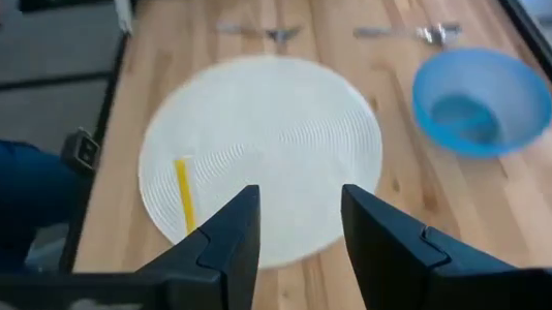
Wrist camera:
(1) distance from camera to the point at [279, 301], in inches?
Solution: 15.8 in from the camera.
(2) How far does the camera sit from the point at [211, 301], in inches?
Solution: Approximately 2.0 in.
(3) Let me know the depth of the point at [108, 239]. Measure in inches.
Solution: The depth is 18.1 in.
(4) depth check: the point at [186, 57] beyond the point at [337, 156]?
Solution: Yes.
(5) How far away from the viewer does the point at [209, 114] sit, in inches?
Solution: The depth is 21.6 in.
(6) The point at [337, 156] and the point at [108, 239]: distance, in inches?
Solution: Best guess: 13.3 in.
(7) Say the depth of the point at [514, 54]. Measure in inches.
Solution: Its depth is about 21.7 in.
